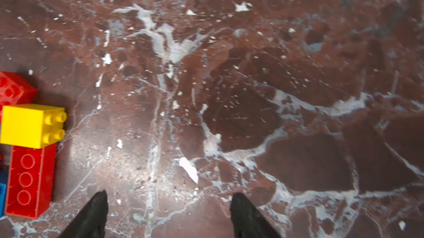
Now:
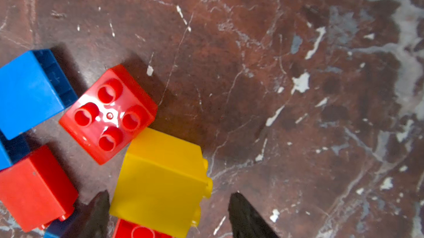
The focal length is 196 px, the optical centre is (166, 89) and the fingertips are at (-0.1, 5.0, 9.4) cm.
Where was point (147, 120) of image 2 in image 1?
[19, 91]
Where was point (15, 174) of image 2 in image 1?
out of view
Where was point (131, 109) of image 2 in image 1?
[10, 87]
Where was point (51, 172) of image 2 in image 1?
out of view
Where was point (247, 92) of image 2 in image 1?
[81, 71]
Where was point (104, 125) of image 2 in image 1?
out of view
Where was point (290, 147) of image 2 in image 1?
[113, 96]
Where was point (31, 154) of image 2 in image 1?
out of view
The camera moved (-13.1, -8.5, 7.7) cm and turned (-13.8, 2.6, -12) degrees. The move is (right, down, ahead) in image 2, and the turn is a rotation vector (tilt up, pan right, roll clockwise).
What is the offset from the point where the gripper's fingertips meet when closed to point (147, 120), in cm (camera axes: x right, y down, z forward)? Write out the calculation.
Match in image 1: (19, 91)
Lens distortion: small
Without the rotation = (19, 91) rotated by (13.8, -2.6, 12) degrees = (5, 8)
Disparity in x = 5 - 147 = -142 px
Pixels from centre = 5 - 166 = -161 px
Depth = (focal length * move right - pixels from centre * move ahead) / disparity = (196 * (-13.1) - (-161) * 7.7) / (-142) = (-2567.6 - (-1239.7)) / (-142) = -1327.9 / (-142) = 9.4 cm
Right of the camera = (x - centre x) * depth / focal length = (147 - 166) * 9.4 / 196 = -0.9 cm
Down from the camera = (y - centre y) * depth / focal length = (120 - 89) * 9.4 / 196 = 1.5 cm
Offset = (right, down, depth) - fingertips = (-0.9, 1.5, 9.4) - (-0.1, 5.0, 9.4) = (-0.8, -3.5, 0.0) cm
Between the fingers? no
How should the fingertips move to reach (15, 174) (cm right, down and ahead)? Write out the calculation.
Match in image 1: out of view, so can't triangulate
Depth: about 11.0 cm
Right of the camera: about -8.5 cm
Down from the camera: about 4.5 cm
Offset = (right, down, depth) - fingertips = (-8.5, 4.5, 11.0) - (-0.1, 5.0, 9.4) = (-8.4, -0.5, 1.6) cm
Between the fingers? no
